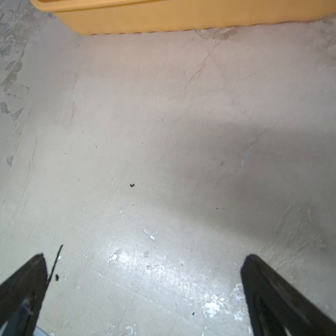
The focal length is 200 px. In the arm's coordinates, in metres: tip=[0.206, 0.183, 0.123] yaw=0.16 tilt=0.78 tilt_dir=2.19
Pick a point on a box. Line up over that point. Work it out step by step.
Box: at (172, 11)
Going straight down, the gripper lands at: (193, 236)
Gap right in the picture ~ -0.003 m
Gap up in the picture ~ 0.202 m
Picture right, in the arm's axes = (cos(yaw), sin(yaw)) = (cos(0.16), sin(0.16)) = (0.987, 0.159)
Picture up, in the arm's axes = (-sin(yaw), cos(yaw)) = (-0.159, 0.987)
Move = gap right * picture right + gap up * picture up = -0.003 * (0.987, 0.159) + 0.202 * (-0.159, 0.987) = (-0.035, 0.199) m
New position = tip + move = (0.206, 0.183) + (-0.035, 0.199) = (0.171, 0.382) m
Distance to move = sqrt((-0.035)**2 + 0.199**2) = 0.202 m
Lined up before the move (within 0.02 m)? 0.202 >= 0.02, so no
